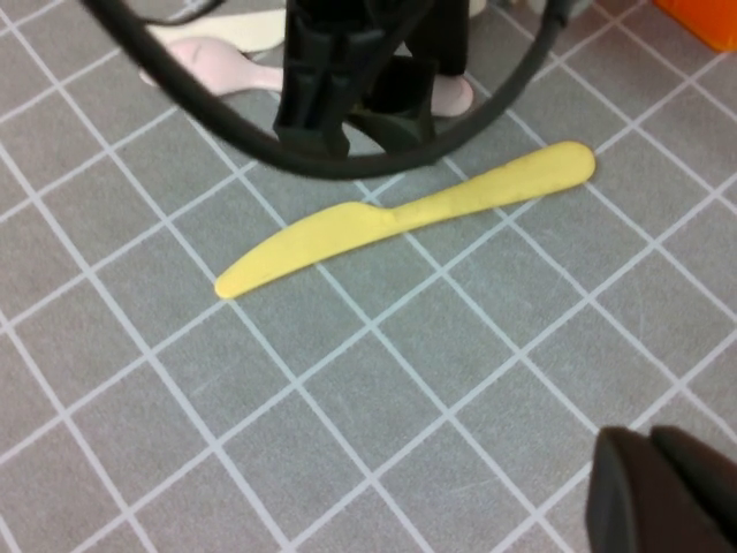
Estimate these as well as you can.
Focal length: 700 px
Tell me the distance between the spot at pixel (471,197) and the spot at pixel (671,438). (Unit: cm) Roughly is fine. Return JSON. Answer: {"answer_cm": 22}
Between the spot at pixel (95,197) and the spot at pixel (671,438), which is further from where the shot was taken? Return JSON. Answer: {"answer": "spot at pixel (95,197)"}
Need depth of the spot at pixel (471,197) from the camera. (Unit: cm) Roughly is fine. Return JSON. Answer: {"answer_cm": 31}
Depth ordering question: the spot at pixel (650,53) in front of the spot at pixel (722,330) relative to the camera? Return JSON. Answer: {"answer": false}
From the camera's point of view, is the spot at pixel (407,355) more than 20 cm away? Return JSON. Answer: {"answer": true}
